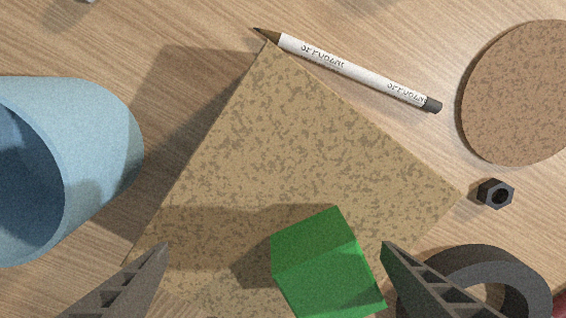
How far away does the spot at (94, 245) sit from the point where this was shot? No need to be exact. Answer: 225 mm
Is it a move to the right to line the TCP up with the block seen at (323, 273)? True or false? Answer: true
Up or down, in the image from the gripper's camera, to point the fingers at the roll of tape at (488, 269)? Answer: down
How far am I from the mug, measured at the fingertips? No need to be exact. Answer: 182 mm
For the next grasp on the spot at (483, 63), shift left or shift right? Answer: right
Figure out if the end effector must move up or down in its own image frame to point at the box seen at (277, 184). Answer: up
What move do the gripper fingers need, in their own frame, to reach the pen seen at (352, 70)? No need to be exact. Answer: right by 50 mm; up by 78 mm; forward by 79 mm
Is the gap between the fingertips and the nut smaller than 370 mm? True or false? Answer: true
